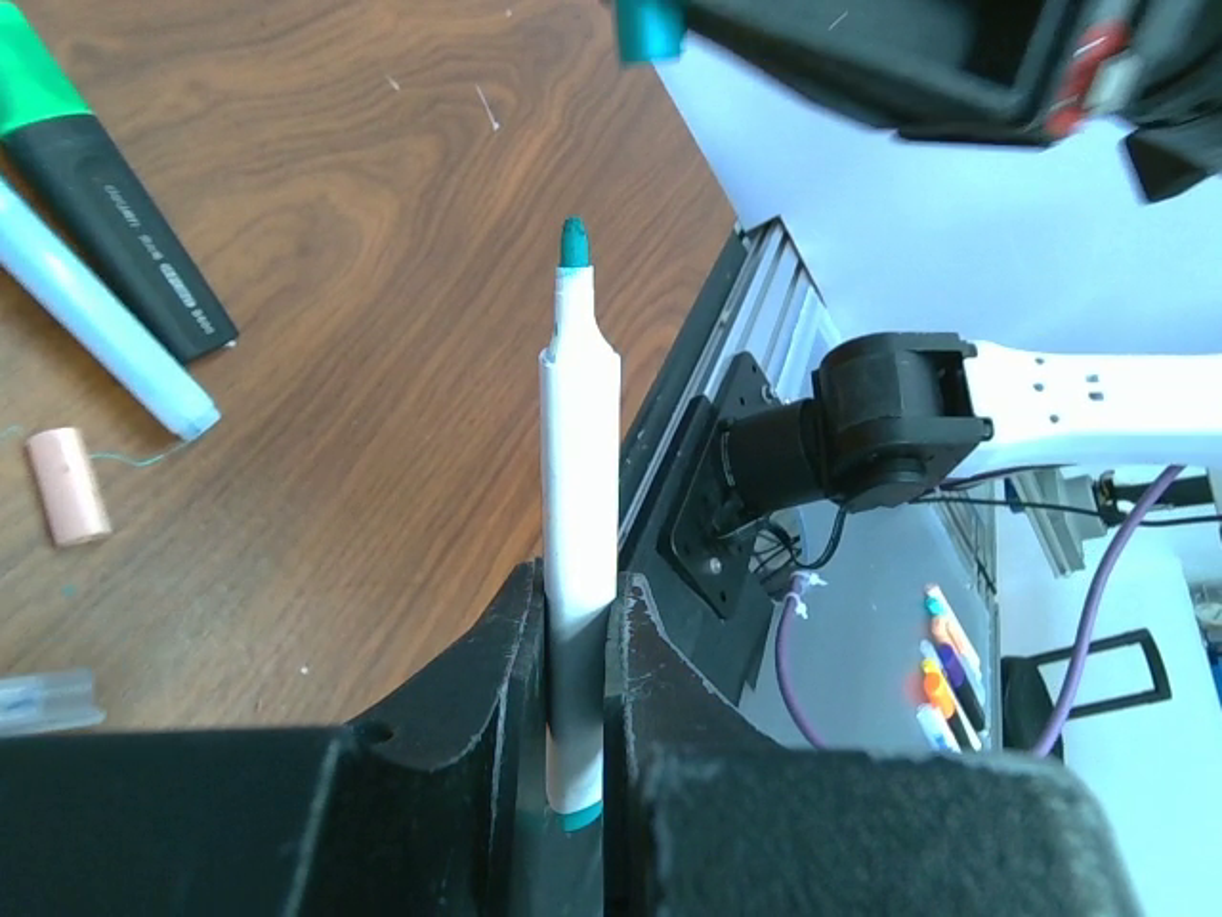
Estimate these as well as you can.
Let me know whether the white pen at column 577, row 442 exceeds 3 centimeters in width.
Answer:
no
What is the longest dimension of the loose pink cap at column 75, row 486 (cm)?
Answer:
Estimated 3.1 centimeters.
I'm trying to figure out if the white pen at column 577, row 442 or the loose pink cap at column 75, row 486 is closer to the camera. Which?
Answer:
It's the white pen.
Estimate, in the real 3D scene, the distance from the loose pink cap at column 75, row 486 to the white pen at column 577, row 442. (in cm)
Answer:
~16.1 centimeters
